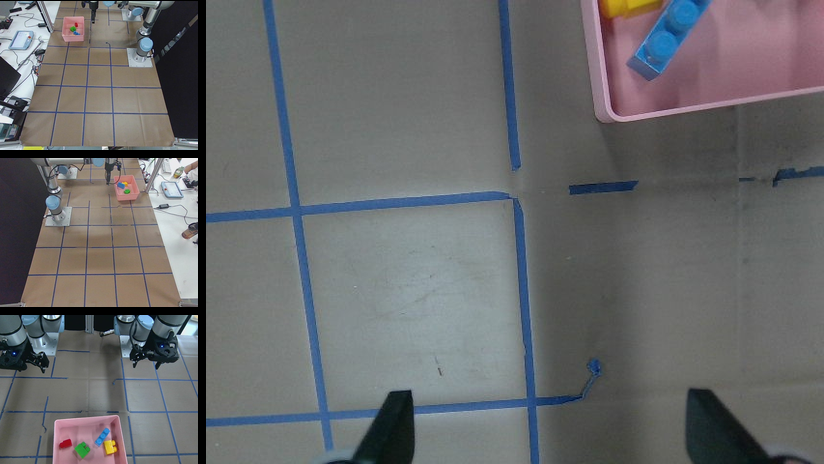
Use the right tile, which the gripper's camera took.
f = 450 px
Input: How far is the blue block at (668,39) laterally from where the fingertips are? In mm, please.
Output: Right: 120 millimeters
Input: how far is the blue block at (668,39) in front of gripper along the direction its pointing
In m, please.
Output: 0.266 meters
